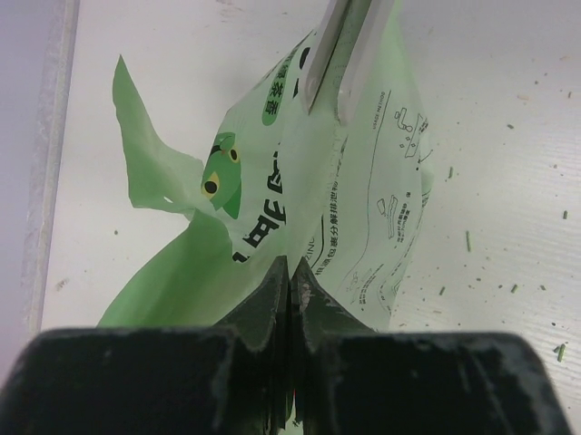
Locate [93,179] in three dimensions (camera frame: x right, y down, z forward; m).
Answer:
(-0.262, -0.048, 0.454)

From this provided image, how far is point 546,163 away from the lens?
0.817 ft

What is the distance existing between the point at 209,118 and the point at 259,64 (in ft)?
0.251

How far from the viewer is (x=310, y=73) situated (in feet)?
0.411

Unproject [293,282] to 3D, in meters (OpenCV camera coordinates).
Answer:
(-0.001, 0.021, 0.112)

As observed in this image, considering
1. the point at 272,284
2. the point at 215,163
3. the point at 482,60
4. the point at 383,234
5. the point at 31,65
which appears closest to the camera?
the point at 272,284

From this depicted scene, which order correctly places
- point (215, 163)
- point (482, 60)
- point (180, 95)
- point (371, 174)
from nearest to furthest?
1. point (371, 174)
2. point (215, 163)
3. point (482, 60)
4. point (180, 95)

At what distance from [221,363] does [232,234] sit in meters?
0.165

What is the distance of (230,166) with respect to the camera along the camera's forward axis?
21.0 cm

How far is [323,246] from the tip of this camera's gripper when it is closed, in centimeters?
2.0

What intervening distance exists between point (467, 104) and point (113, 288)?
43.8 centimetres

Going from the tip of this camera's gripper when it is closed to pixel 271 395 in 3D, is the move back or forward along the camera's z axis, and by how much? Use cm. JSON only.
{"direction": "back", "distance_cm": 9.5}

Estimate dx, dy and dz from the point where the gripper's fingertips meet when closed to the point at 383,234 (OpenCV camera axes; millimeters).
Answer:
(50, -10, 45)

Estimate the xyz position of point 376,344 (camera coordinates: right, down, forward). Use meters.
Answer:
(0.007, 0.012, 0.033)

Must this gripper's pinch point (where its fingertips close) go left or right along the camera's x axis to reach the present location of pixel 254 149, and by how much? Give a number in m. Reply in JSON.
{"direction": "left", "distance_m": 0.021}

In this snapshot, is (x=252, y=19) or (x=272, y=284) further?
(x=252, y=19)

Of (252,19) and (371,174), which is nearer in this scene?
(371,174)

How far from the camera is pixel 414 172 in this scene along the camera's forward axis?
7.70 inches

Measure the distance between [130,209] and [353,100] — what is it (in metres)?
0.376

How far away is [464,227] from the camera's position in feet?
0.895

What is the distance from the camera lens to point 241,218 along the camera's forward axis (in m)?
0.195

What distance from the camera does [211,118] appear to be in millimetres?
371

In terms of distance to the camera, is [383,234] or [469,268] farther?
[469,268]

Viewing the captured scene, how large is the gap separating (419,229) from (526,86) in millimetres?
128

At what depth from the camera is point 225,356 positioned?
1.27 inches

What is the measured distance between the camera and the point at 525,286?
25.7 cm

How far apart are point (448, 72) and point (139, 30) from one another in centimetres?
34.8
